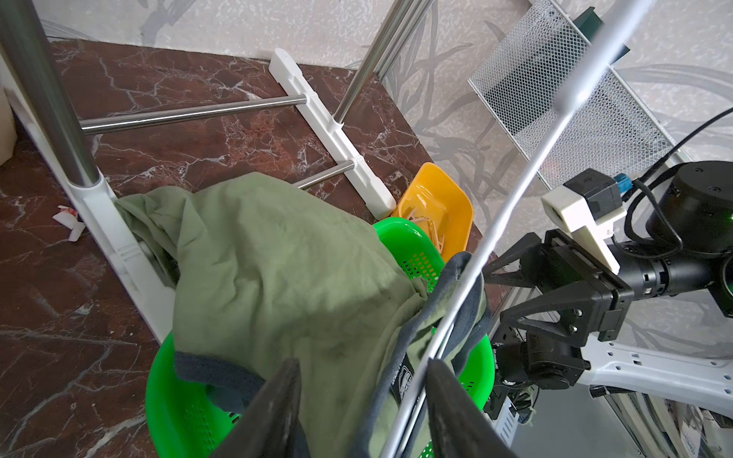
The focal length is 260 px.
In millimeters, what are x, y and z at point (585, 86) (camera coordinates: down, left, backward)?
(-41, -68, -78)

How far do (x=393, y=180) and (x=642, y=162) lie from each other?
47.2cm

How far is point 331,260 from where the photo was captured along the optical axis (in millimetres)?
276

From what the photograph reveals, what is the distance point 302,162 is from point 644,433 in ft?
3.37

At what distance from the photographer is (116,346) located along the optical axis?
25.3 centimetres

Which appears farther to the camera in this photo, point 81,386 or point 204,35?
point 204,35

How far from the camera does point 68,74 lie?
338 millimetres

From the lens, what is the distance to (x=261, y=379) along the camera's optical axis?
21.7 centimetres

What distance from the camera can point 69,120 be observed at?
19.8 centimetres

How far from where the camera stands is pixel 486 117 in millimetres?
689

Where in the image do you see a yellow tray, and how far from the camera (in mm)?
[456,197], 629 mm

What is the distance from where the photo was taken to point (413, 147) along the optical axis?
0.72 meters

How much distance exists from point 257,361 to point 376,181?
1.183 ft

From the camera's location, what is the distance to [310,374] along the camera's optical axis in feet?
0.76

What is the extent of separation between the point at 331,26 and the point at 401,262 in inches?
22.07

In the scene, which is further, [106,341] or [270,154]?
[270,154]

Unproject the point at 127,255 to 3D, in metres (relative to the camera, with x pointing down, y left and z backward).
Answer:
(0.025, 0.235, -0.254)

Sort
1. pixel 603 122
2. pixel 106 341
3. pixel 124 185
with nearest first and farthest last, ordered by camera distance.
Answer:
pixel 106 341 < pixel 124 185 < pixel 603 122
